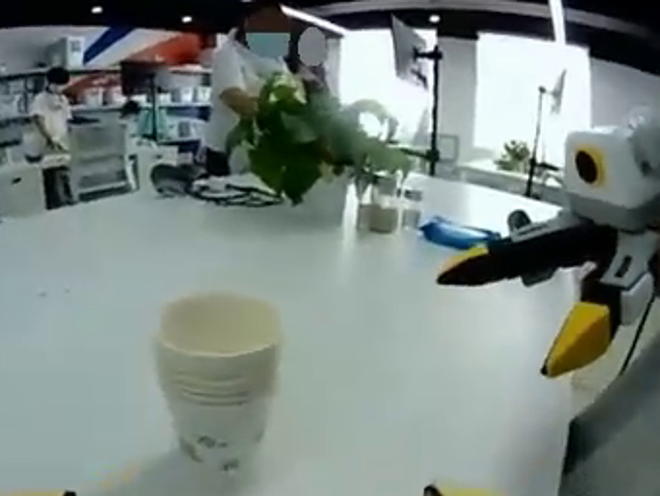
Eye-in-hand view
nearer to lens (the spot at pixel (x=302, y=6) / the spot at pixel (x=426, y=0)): spot at pixel (x=426, y=0)
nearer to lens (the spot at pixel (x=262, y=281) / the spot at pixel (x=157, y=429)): spot at pixel (x=157, y=429)
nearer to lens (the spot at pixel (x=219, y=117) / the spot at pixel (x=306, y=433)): spot at pixel (x=306, y=433)
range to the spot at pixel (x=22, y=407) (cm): 25.6
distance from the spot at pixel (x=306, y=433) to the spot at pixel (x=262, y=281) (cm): 30.2
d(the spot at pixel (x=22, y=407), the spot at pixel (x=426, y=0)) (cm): 571.8
